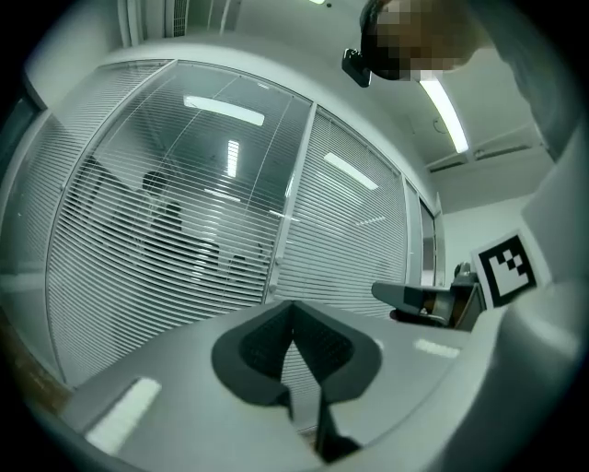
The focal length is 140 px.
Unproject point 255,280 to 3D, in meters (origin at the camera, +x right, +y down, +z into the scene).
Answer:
(-0.163, 0.187, 0.536)

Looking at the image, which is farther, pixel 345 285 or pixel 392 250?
pixel 392 250

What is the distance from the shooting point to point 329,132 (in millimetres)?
933

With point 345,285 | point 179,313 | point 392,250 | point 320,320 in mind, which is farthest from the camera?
point 392,250

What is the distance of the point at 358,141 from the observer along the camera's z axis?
110.8 centimetres

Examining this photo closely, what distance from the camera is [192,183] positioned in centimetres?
47.0

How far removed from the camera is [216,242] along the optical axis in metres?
0.490

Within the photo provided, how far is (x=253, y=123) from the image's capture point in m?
0.631

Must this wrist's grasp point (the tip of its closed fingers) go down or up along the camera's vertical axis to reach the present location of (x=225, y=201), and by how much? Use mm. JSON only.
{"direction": "up", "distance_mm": 190}

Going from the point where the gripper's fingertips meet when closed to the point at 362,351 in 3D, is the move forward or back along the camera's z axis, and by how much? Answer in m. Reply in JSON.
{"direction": "back", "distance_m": 0.067}

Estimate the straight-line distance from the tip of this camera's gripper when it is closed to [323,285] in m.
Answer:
0.621

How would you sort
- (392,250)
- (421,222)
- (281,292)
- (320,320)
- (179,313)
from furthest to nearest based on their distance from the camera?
(421,222)
(392,250)
(281,292)
(179,313)
(320,320)

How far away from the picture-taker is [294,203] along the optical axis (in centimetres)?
63.2

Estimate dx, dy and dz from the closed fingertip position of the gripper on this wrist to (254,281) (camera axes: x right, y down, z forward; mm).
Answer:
(-174, 136, 422)

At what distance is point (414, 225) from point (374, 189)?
0.900 meters

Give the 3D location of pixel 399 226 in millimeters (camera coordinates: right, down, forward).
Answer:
(1022, -83, 1175)

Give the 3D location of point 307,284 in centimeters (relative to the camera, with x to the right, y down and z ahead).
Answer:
(5.9, 23.8, 64.1)

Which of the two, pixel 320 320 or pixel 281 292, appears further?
pixel 281 292

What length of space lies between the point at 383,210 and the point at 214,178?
1.218 m

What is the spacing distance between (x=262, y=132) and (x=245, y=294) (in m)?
0.812

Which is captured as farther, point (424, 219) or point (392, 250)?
point (424, 219)

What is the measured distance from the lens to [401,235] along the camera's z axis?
1162mm

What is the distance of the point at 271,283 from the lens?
53.4 centimetres

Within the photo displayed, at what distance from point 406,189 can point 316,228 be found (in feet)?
5.034

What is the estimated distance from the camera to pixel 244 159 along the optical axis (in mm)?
584

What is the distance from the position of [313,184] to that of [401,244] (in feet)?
3.481

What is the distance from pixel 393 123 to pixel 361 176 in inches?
86.19
